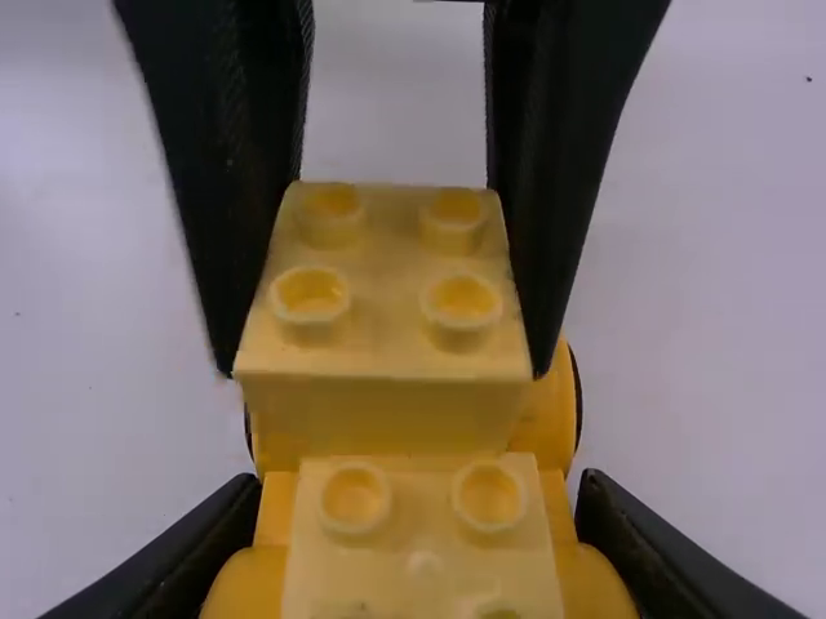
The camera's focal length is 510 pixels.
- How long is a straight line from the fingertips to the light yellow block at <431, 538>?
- 35 millimetres
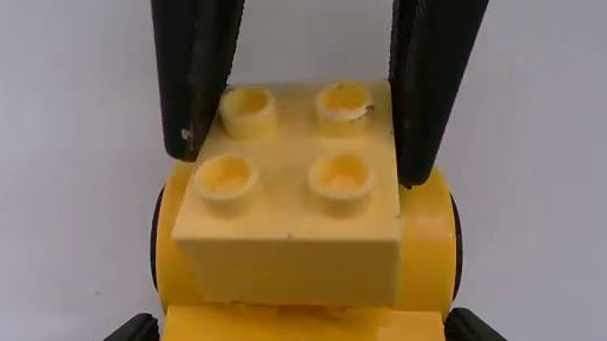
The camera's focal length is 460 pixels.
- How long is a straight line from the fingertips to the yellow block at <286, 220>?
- 40 millimetres
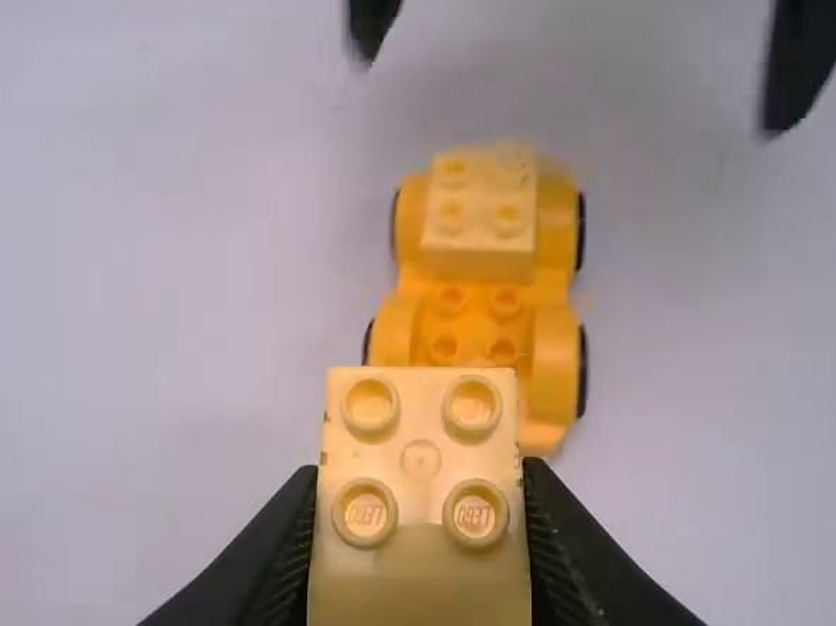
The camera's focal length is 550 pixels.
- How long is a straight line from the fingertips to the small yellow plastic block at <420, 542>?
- 14 millimetres
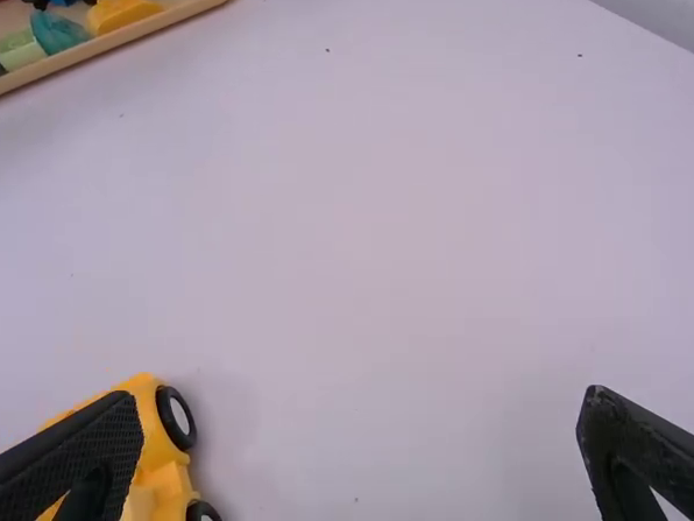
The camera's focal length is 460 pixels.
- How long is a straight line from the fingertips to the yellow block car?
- 109 millimetres
